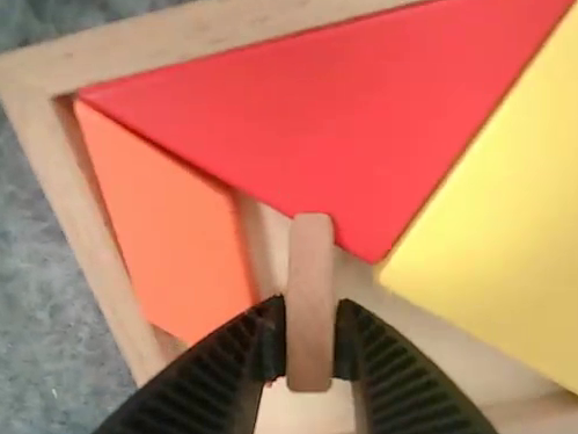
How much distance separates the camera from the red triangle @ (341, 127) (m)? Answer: 0.106 m
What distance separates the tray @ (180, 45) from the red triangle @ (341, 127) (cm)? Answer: 3.4 cm
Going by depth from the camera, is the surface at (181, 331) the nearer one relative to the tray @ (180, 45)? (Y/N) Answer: N
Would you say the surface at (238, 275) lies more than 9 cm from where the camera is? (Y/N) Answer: Y
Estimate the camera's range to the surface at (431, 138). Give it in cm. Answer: 10.5 cm
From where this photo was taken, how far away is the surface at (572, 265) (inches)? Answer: 4.5 in
